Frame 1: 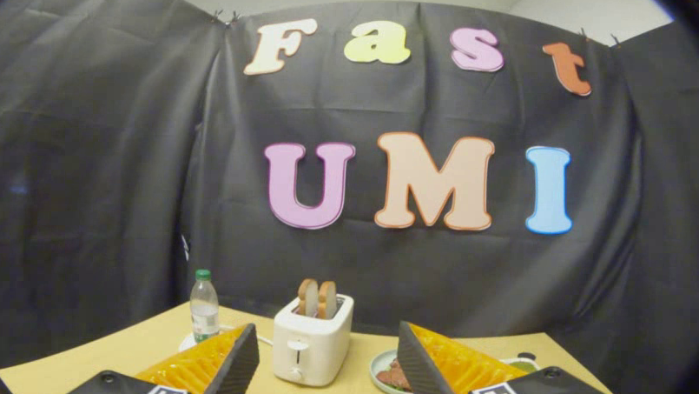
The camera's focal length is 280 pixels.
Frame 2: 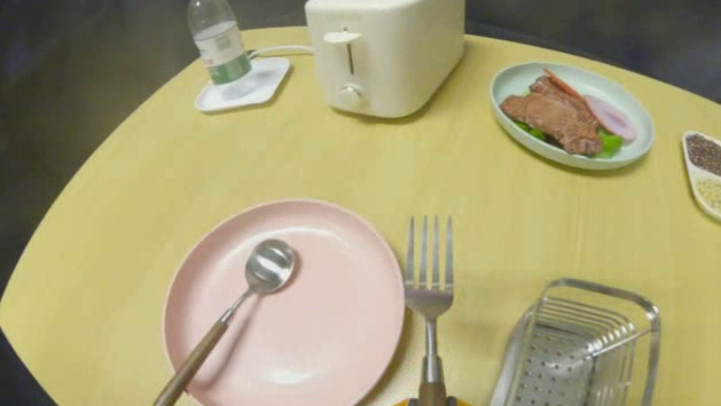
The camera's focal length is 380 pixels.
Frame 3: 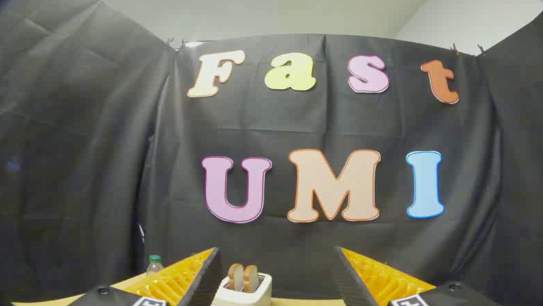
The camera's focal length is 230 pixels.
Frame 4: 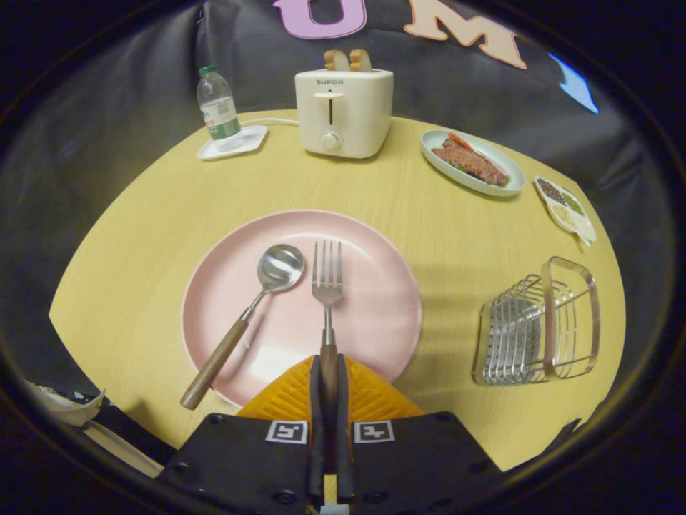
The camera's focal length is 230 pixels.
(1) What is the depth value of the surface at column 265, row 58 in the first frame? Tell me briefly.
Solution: Roughly 101.2 centimeters.
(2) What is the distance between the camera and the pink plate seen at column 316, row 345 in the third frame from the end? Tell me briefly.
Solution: 27.4 centimeters, roughly.
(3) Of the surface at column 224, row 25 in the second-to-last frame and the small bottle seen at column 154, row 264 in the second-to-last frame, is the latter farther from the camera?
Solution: no
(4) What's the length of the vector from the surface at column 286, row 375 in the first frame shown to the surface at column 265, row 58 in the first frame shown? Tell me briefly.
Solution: About 122.1 centimeters, straight-line.
